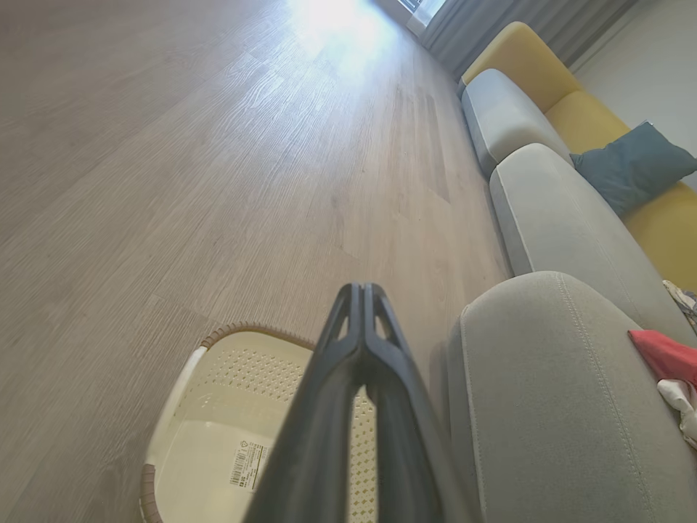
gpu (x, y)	not in view
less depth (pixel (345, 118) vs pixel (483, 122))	pixel (345, 118)
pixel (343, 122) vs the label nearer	the label
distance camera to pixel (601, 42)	285 cm
